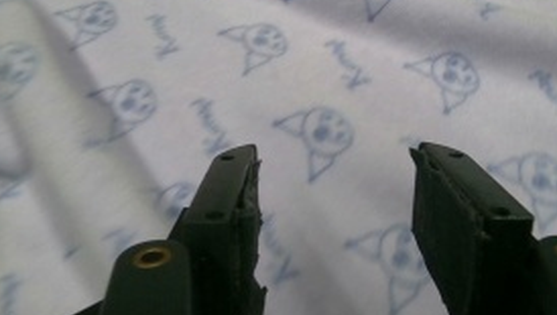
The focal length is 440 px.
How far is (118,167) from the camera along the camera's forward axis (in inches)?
6.77

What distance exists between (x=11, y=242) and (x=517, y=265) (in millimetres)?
164

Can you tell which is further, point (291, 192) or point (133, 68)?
point (133, 68)

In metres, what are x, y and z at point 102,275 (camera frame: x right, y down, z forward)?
(-0.060, 0.040, 0.153)

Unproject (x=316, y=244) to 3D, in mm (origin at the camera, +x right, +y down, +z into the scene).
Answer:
(13, 29, 149)

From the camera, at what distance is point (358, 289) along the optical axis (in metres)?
0.143

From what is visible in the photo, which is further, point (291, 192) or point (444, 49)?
point (444, 49)

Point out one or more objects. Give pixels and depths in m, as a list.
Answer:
- towel (328,27): 0.193 m

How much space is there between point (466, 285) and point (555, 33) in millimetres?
158

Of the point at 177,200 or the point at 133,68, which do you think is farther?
the point at 133,68

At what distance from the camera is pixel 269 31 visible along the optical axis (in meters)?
0.194

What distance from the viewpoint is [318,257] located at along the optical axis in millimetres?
147

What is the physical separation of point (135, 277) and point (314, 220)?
0.306ft

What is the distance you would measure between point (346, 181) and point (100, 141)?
0.098 meters

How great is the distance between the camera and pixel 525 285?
7.1cm

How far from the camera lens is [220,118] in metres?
0.175

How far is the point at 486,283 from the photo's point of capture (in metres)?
0.073

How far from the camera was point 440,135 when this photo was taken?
0.170 metres
